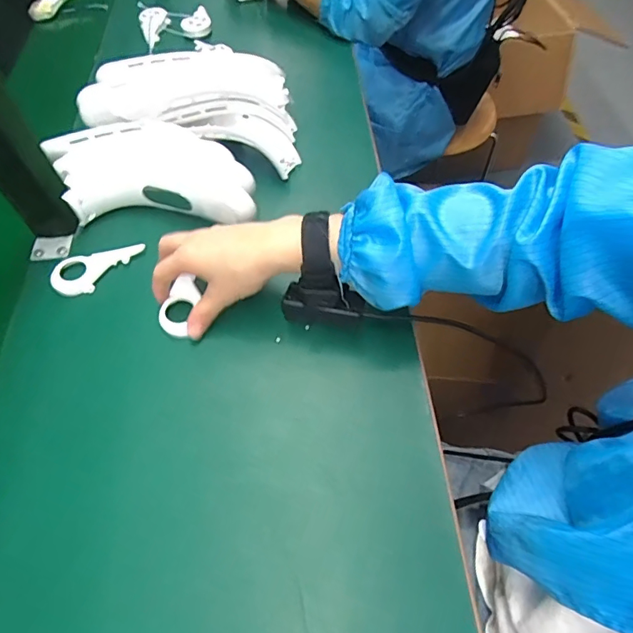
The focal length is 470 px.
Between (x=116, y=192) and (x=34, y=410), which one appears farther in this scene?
(x=116, y=192)

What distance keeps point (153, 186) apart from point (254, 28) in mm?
448

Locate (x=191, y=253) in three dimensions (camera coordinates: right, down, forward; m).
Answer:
(-0.106, -0.054, 0.397)

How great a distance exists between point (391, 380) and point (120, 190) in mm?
349

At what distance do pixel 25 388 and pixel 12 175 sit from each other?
20.4 centimetres

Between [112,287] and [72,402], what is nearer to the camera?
[72,402]

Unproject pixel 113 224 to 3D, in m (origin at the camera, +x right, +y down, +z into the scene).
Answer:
(-0.228, -0.104, 0.525)

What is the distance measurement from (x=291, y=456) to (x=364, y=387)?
0.283 ft

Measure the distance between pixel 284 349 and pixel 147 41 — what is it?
0.608m

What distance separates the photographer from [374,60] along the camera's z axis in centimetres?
88.7

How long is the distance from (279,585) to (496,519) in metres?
0.167

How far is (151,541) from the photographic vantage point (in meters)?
0.348

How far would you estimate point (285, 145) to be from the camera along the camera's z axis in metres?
0.549

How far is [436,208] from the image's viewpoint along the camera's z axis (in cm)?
34.9

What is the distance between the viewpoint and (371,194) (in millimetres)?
354

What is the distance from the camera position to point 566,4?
53.33 inches

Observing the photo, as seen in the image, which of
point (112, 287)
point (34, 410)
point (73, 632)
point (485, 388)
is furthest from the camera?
point (485, 388)

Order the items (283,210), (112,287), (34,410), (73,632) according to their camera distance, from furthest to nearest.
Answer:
(283,210), (112,287), (34,410), (73,632)

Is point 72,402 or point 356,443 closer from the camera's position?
point 356,443

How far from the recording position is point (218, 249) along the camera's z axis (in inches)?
15.22

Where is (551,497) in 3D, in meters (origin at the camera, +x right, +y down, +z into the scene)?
(0.182, 0.140, 0.362)

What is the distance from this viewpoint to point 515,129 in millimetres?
1573

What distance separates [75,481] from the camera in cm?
37.5
